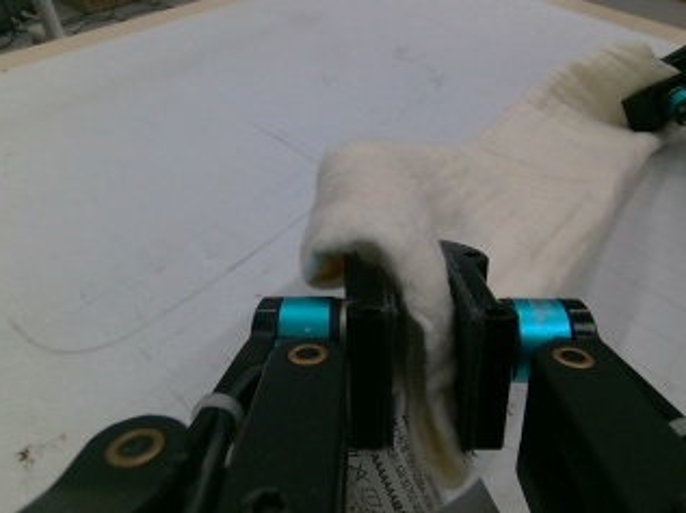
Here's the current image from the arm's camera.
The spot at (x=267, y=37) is 0.000 m above the work surface.
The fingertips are 0.058 m off the work surface.
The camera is 0.144 m above the work surface.
